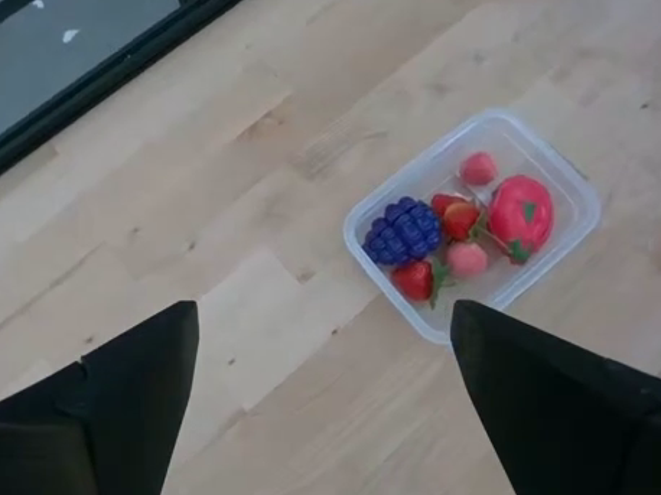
Straight-line range from the fingertips to the large red fruit at (520, 215): 291 mm.
Measured at the fingertips, my distance to the tub at (572, 196) is 350 mm.
